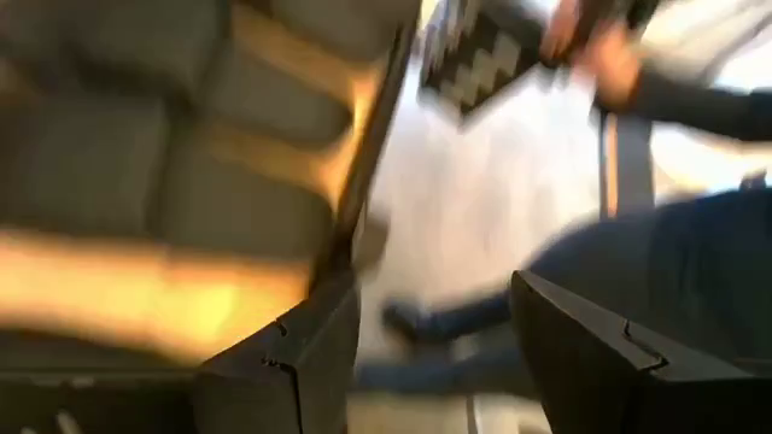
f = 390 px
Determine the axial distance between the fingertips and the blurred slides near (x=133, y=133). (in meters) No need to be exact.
0.15
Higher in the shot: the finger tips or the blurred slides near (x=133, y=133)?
the blurred slides near (x=133, y=133)
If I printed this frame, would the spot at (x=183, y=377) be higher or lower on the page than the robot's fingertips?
lower
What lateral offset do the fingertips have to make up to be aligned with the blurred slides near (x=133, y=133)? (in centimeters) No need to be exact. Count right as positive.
-17
